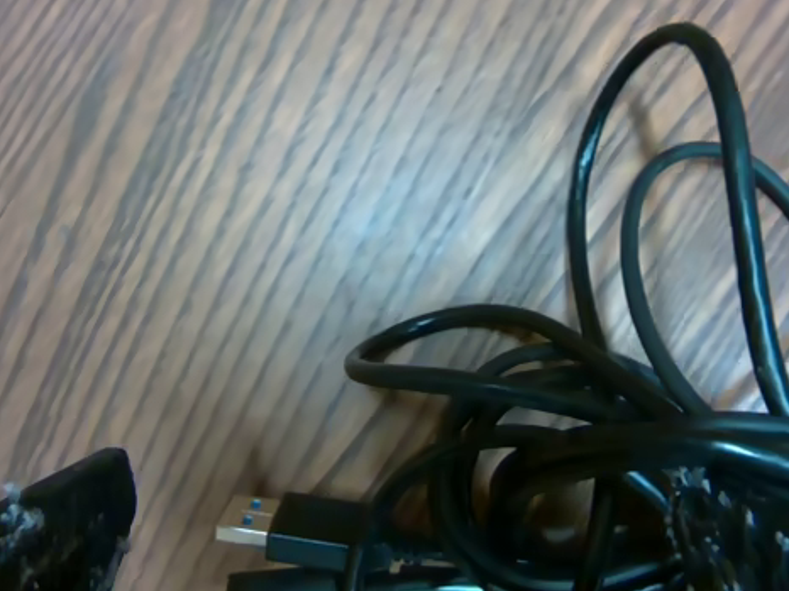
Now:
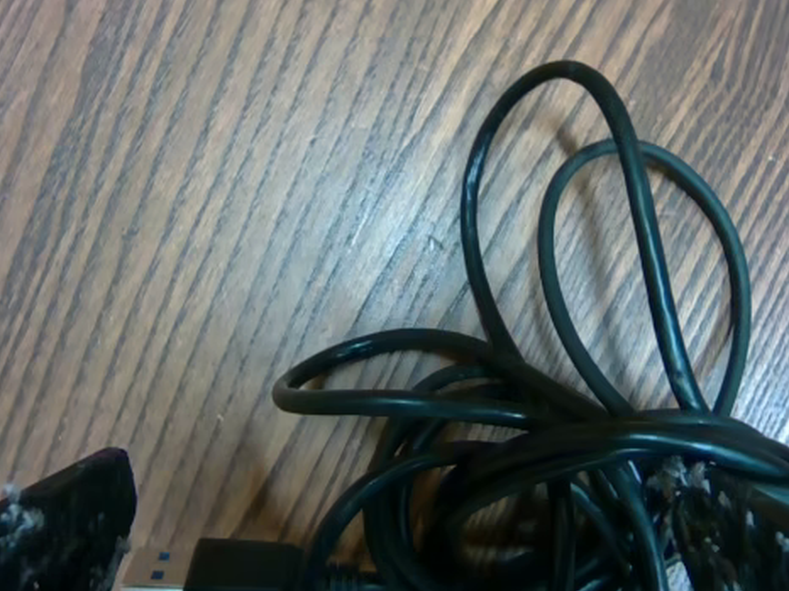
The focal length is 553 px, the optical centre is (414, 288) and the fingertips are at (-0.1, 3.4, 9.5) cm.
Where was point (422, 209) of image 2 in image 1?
[545, 170]
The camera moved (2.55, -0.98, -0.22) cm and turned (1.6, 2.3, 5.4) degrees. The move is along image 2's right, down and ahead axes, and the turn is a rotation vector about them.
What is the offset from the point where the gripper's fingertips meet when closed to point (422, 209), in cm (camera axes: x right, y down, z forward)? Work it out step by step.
Match in image 1: (545, 170)
Lens distortion: small
With the camera's turn undone = (545, 170) rotated by (-1.6, -2.3, -5.4) degrees = (510, 176)
Disparity in x = 510 - 422 = 88 px
Pixels from centre = 510 - 414 = 96 px
Depth = (focal length * move right - pixels from centre * move ahead) / disparity = (553 * 2.55 - 96 * (-0.22)) / 88 = (1410.15 - (-21.12)) / 88 = 1431.27 / 88 = 16.3 cm
Right of the camera = (x - centre x) * depth / focal length = (422 - 414) * 16.3 / 553 = 0.2 cm
Down from the camera = (y - centre y) * depth / focal length = (209 - 288) * 16.3 / 553 = -2.3 cm
From the fingertips = (right, down, depth) - fingertips = (0.2, -2.3, 16.3) - (-0.1, 3.4, 9.5) = (0.3, -5.7, 6.8) cm
Would closing now pinch that exact spot? no
